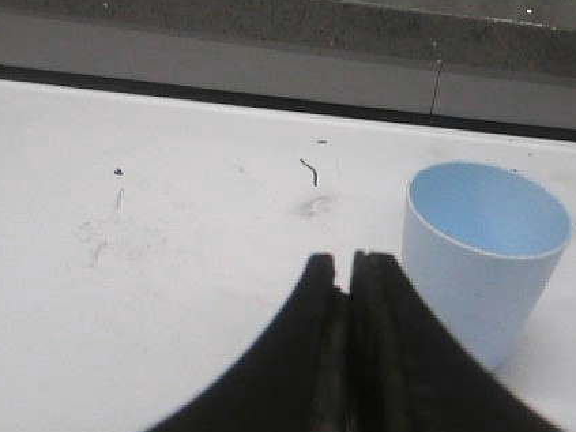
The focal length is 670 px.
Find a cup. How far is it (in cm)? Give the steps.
Pixel: (486, 259)
Opposite edges: (404, 217), (542, 291)
Size in pixels = √((542 - 404)² + (291 - 217)²) = 157 px
Physical size ≈ 6.9 cm
Depth = focal length · physical size / size in pixels = 670 · 6.9 / 157 = 29.4 cm
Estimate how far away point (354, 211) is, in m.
0.432
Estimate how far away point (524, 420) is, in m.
0.070
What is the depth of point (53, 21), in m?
0.504
